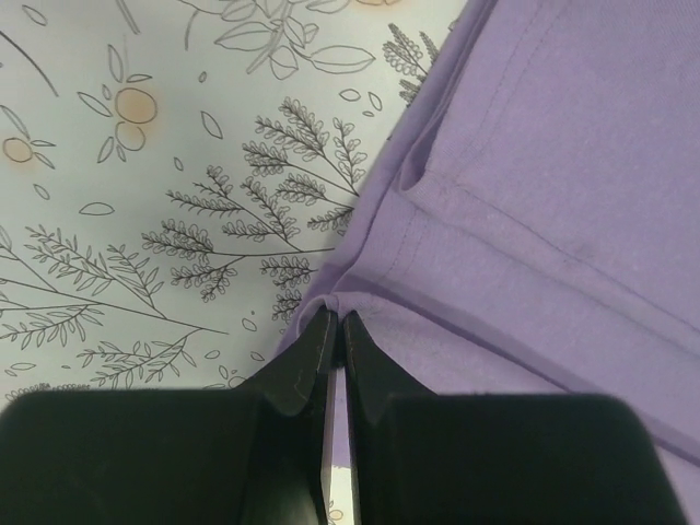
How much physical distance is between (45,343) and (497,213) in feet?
0.590

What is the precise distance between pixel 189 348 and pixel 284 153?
0.087 m

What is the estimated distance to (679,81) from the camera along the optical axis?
5.71 inches

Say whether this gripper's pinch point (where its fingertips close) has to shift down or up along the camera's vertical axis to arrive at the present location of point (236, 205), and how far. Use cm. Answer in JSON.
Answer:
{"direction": "up", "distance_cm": 4.0}

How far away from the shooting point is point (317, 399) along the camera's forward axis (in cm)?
7.3

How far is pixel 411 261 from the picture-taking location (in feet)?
0.528

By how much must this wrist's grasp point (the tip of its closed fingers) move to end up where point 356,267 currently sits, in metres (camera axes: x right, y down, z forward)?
(0.007, -0.018, 0.011)

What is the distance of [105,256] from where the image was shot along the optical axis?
155 millimetres

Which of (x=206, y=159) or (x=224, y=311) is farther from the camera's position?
(x=224, y=311)

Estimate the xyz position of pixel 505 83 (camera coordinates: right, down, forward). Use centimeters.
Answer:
(5.5, -6.1, 14.2)

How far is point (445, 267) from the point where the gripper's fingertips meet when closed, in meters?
0.047

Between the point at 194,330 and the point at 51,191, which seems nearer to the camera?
the point at 51,191

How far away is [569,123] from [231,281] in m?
0.134

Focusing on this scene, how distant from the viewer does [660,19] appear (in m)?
0.138

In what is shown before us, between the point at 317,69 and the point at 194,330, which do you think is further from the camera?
the point at 194,330

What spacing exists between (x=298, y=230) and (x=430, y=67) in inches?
2.81

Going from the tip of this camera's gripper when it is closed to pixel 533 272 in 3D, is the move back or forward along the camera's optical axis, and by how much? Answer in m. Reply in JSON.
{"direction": "forward", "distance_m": 0.019}

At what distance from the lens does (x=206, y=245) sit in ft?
0.515

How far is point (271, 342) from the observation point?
0.574 ft

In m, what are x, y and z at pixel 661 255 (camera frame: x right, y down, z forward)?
(0.128, -0.004, 0.170)

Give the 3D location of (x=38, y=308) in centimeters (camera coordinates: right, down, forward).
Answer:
(-11.5, 1.6, 16.1)

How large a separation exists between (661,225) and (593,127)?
0.051 meters

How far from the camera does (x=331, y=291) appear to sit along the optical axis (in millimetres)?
164

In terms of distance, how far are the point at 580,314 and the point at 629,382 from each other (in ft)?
0.169

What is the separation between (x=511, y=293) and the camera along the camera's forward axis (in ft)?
0.561
